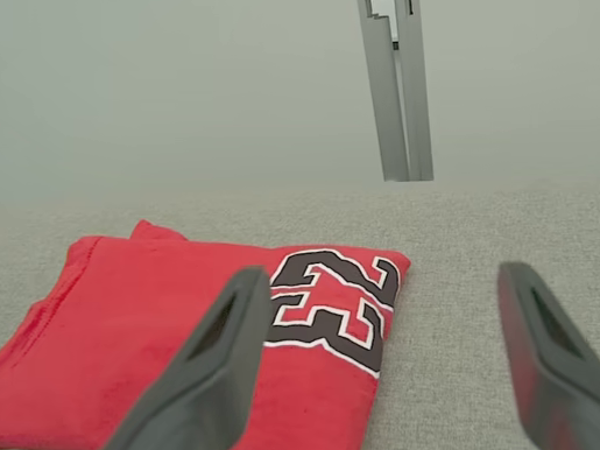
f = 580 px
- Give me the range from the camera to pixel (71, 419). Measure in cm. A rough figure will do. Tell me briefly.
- Looks like 27 centimetres.
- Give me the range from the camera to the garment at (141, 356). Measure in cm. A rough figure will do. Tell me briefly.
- Looks like 29 centimetres.
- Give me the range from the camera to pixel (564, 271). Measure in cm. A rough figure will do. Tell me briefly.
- Looks like 33 centimetres.
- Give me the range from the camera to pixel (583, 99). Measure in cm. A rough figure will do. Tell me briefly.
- Looks like 69 centimetres.
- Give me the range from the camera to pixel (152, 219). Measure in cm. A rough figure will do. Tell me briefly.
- Looks like 53 centimetres.
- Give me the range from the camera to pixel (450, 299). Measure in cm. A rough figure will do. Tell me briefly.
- Looks like 32 centimetres.
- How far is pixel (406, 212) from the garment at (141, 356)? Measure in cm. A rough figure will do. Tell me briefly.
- Approximately 23 centimetres.
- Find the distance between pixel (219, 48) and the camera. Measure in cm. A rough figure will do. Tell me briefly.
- Maybe 83 centimetres.
